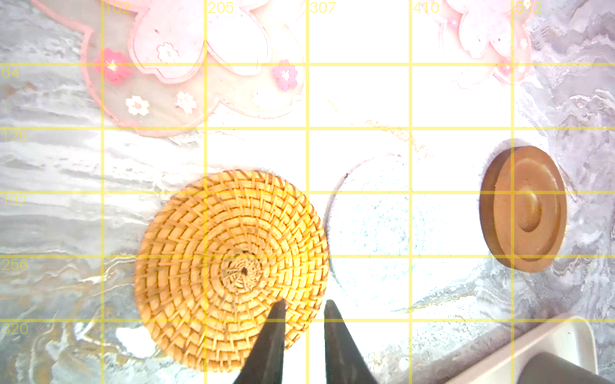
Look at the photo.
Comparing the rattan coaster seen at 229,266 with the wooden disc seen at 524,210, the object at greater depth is the wooden disc.
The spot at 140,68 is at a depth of 11.6 centimetres.
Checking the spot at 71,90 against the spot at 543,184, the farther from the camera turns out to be the spot at 543,184.
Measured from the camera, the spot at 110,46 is 11.2 centimetres away.
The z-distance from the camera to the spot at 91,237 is 10.9 centimetres.
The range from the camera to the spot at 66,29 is 10.7 centimetres.
